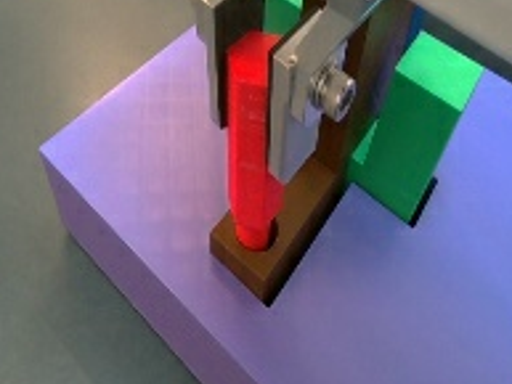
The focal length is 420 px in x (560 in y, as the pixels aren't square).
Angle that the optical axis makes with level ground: 48 deg
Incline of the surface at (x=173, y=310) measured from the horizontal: 90 deg
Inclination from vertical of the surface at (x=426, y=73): 89 deg
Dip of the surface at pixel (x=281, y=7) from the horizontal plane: 88 deg
